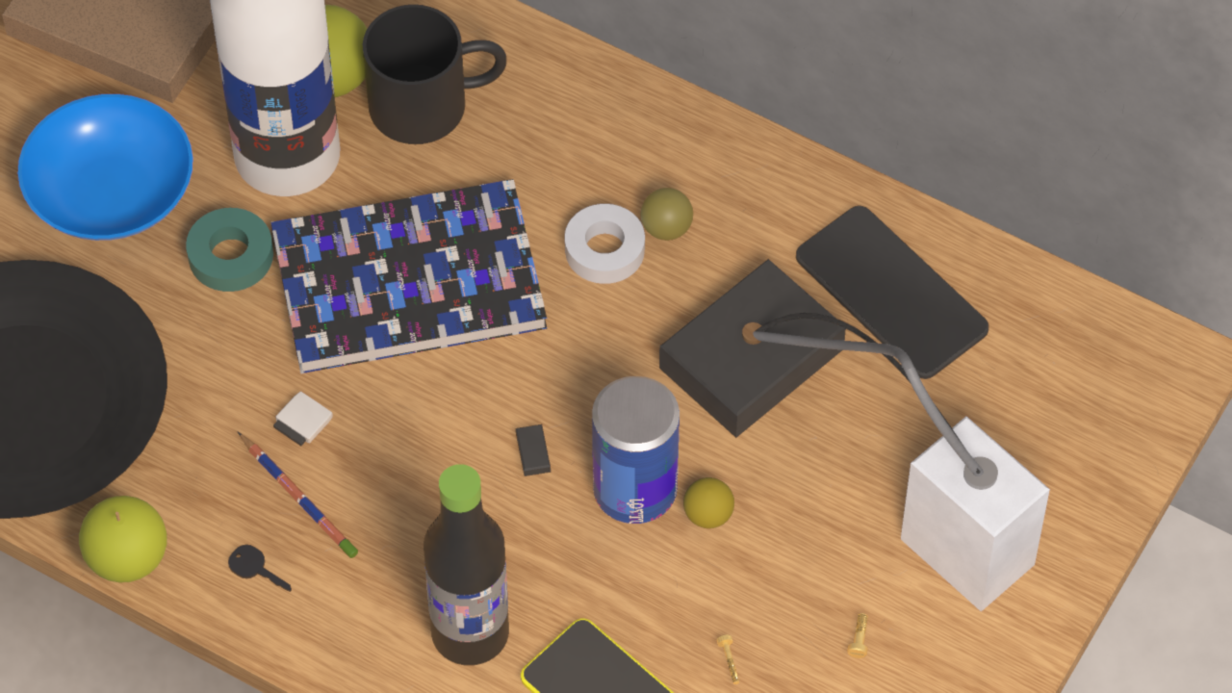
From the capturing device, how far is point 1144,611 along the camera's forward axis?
3.681 meters

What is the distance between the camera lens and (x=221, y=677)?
3643 millimetres

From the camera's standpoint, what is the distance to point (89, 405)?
9.846ft

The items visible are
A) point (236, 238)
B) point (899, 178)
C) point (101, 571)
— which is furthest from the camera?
point (899, 178)

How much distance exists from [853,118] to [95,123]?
753 millimetres

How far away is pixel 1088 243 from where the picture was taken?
11.358ft

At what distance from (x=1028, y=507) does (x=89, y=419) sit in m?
0.746

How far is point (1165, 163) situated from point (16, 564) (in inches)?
47.19

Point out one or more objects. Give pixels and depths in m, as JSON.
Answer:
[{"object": "mug", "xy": [420, 73], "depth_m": 3.169}, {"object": "ball", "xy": [708, 502], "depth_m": 2.917}]

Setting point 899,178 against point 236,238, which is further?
point 899,178

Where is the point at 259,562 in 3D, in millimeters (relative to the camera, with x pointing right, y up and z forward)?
(-276, -167, 2928)

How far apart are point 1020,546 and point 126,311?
0.738m

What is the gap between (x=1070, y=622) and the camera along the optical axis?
114.39 inches

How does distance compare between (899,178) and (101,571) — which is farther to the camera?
(899,178)

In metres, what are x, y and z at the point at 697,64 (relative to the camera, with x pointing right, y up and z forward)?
(0.077, 0.266, 3.578)

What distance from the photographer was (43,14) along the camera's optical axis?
3168mm

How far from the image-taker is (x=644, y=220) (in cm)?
306.6

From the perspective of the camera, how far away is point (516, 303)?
9.960 ft
